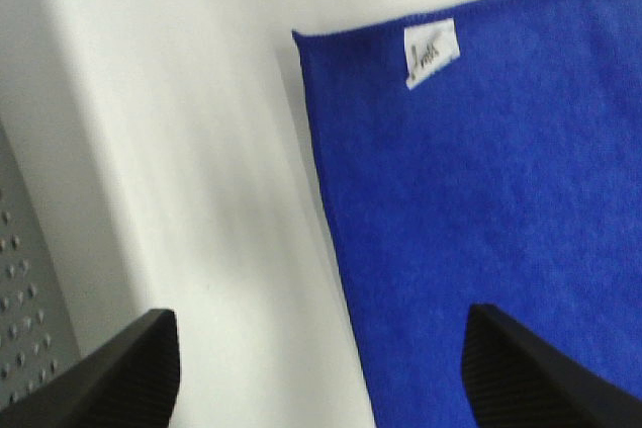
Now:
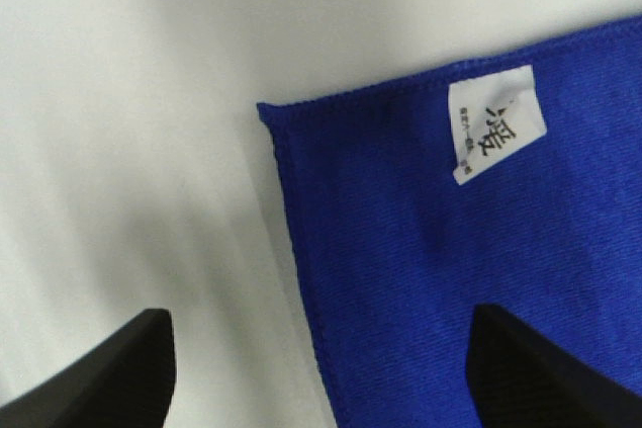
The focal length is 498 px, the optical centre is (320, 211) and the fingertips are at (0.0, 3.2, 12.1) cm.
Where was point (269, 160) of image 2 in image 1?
[297, 70]
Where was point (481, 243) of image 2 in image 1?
[426, 133]
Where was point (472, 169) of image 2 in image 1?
[416, 77]
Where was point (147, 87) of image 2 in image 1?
[224, 23]
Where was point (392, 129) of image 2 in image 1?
[370, 56]
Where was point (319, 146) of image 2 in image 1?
[327, 63]
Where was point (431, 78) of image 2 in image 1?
[393, 24]
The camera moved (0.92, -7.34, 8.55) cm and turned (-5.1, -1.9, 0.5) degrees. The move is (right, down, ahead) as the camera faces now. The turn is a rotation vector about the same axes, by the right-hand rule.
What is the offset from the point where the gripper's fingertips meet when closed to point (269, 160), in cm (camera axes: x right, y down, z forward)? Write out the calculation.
In image 1: (297, 70)
Lens distortion: small
Corrected for the turn = (297, 70) rotated by (5.1, 1.9, -0.5) degrees = (312, 21)
Disparity in y = 21 - 160 = -139 px
Pixels from centre = 21 - 211 = -190 px
Depth = (focal length * move down - pixels from centre * move ahead) / disparity = (498 * (-7.34) - (-190) * 8.55) / (-139) = (-3655.32 - (-1624.5)) / (-139) = -2030.82 / (-139) = 14.6 cm
Right of the camera = (x - centre x) * depth / focal length = (269 - 320) * 14.6 / 498 = -1.5 cm
Down from the camera = (y - centre y) * depth / focal length = (160 - 211) * 14.6 / 498 = -1.5 cm
From the fingertips = (right, down, depth) - fingertips = (-1.5, -1.5, 14.6) - (0.0, 3.2, 12.1) = (-1.5, -4.7, 2.5) cm
If I closed now, would that point be between the fingertips? no
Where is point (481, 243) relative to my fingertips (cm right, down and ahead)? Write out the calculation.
In image 1: (426, 133)
Lens distortion: small
Corrected for the turn = (426, 133) rotated by (5.1, 1.9, -0.5) degrees = (445, 85)
Disparity in y = 85 - 243 = -158 px
Pixels from centre = 85 - 211 = -126 px
Depth = (focal length * move down - pixels from centre * move ahead) / disparity = (498 * (-7.34) - (-126) * 8.55) / (-158) = (-3655.32 - (-1077.3)) / (-158) = -2578.02 / (-158) = 16.3 cm
Right of the camera = (x - centre x) * depth / focal length = (481 - 320) * 16.3 / 498 = 5.3 cm
Down from the camera = (y - centre y) * depth / focal length = (243 - 211) * 16.3 / 498 = 1.0 cm
From the fingertips = (right, down, depth) - fingertips = (5.3, 1.0, 16.3) - (0.0, 3.2, 12.1) = (5.3, -2.2, 4.2) cm
If I closed now, would that point be between the fingertips? no
